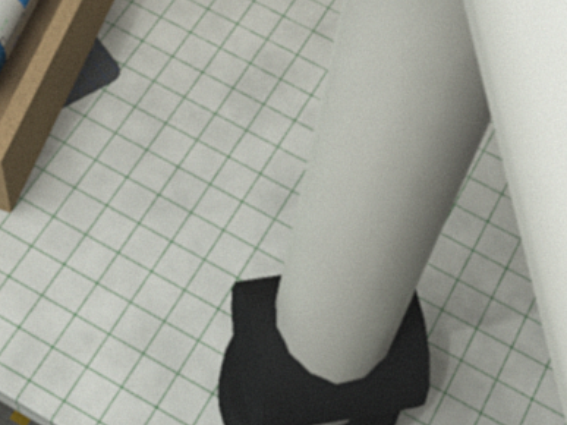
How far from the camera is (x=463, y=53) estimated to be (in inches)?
15.79

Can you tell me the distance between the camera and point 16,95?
781mm

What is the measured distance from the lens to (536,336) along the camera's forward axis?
829 millimetres

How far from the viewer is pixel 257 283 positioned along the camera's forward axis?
27.10 inches

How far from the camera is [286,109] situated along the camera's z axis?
0.890 meters

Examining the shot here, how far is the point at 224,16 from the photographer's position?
922 millimetres
